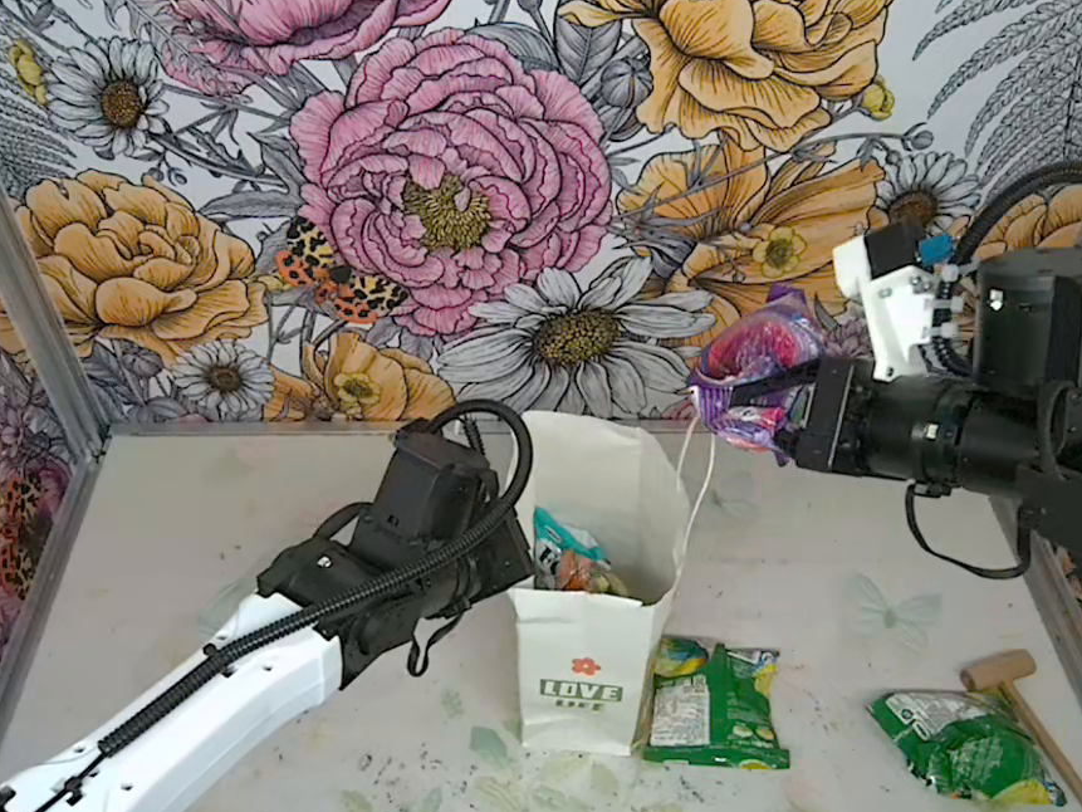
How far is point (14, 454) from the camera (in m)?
1.098
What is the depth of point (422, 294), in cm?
111.9
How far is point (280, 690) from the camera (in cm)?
52.2
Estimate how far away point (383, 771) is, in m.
0.939
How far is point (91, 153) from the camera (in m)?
0.988
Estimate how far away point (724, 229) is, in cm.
106.1
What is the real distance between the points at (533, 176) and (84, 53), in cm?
44.8
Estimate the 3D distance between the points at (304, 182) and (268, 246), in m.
0.096
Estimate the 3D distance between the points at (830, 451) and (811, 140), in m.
0.590
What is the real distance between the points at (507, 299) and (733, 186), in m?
0.282
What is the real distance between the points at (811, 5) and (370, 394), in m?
0.661
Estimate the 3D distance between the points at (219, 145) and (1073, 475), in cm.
86.2
